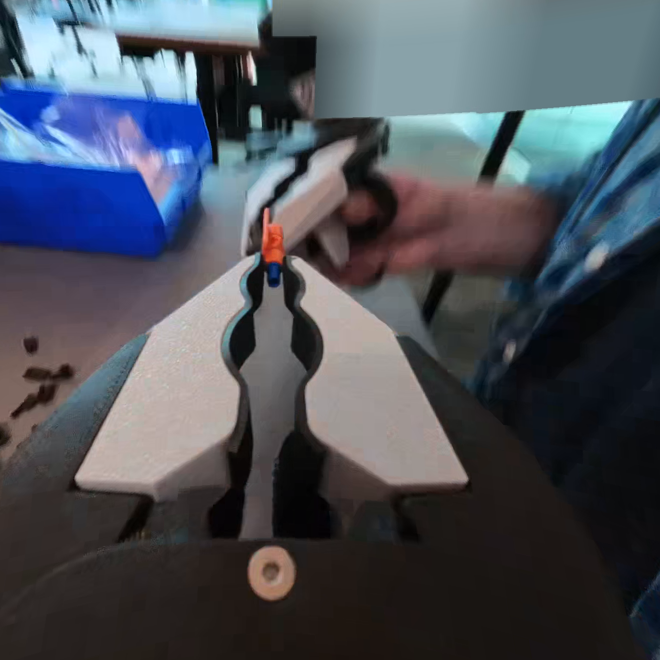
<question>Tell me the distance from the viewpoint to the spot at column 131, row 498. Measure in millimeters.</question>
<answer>60 millimeters.</answer>
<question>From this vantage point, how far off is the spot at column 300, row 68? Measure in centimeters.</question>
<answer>24.8 centimeters.</answer>
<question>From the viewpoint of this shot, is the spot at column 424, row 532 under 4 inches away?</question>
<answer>Yes.</answer>
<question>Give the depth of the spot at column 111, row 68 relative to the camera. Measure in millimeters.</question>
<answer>3331 millimeters.</answer>
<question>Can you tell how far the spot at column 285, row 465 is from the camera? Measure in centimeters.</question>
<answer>25.1 centimeters.</answer>
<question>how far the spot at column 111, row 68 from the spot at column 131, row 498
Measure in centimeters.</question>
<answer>464.2 centimeters.</answer>
